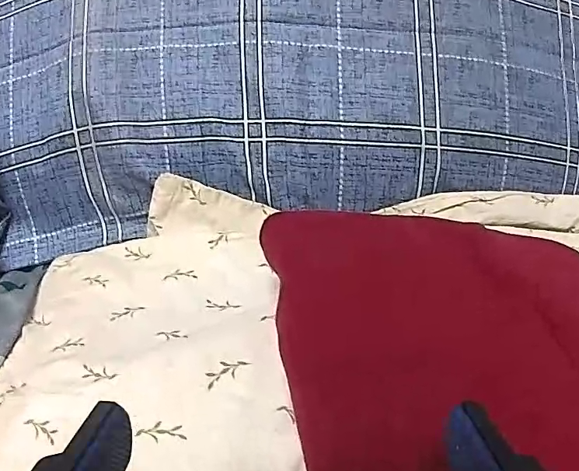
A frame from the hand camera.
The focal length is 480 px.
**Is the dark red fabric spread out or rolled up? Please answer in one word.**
Spread

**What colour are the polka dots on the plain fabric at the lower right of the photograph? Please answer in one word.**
None

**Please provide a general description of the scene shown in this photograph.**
Several fabrics fill the view, with a blue plaid one across the top. Below it lie a cream fabric printed with small green sprigs and a plain dark red fabric on the right. Two dark gripper fingers are visible at the bottom edge.

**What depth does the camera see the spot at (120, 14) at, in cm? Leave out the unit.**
37.4

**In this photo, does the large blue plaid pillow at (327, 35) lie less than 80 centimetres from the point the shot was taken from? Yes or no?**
Yes

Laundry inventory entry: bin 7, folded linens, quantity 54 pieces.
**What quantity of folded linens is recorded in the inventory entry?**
54 pieces

